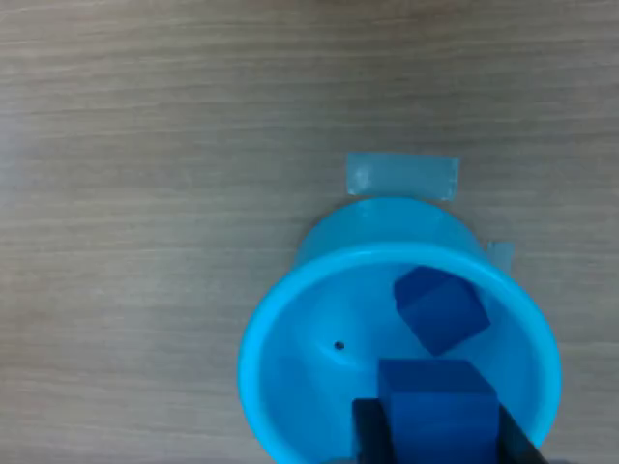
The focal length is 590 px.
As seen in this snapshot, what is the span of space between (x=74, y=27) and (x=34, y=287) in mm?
119

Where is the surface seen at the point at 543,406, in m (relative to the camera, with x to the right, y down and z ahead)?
(0.071, 0.053, 0.182)

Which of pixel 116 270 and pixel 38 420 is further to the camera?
pixel 38 420

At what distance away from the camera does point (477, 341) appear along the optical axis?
0.23 m

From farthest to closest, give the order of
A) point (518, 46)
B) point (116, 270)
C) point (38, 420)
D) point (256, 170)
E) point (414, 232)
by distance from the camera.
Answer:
point (38, 420), point (116, 270), point (256, 170), point (518, 46), point (414, 232)

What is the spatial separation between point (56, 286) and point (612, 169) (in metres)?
0.24

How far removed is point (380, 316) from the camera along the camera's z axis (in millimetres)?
255

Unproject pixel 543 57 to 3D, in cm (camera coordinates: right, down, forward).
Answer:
(8.5, -6.4, 21.6)

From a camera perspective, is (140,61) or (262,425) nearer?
(262,425)

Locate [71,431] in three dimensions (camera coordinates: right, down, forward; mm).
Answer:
(-120, 100, 303)

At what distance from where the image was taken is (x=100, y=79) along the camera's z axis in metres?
0.23

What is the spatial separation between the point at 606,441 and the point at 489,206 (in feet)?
0.42

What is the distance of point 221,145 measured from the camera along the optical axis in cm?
24.0

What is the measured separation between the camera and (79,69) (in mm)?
234

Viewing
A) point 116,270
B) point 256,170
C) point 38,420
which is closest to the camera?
point 256,170

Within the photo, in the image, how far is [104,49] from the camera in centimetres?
23.1

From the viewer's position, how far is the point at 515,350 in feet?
0.65

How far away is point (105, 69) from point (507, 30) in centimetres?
15.2

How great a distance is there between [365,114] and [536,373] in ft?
0.37

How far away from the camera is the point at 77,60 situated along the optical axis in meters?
0.23

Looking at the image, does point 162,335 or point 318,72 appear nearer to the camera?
point 318,72

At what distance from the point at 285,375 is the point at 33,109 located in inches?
5.82

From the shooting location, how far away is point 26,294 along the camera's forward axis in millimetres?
275
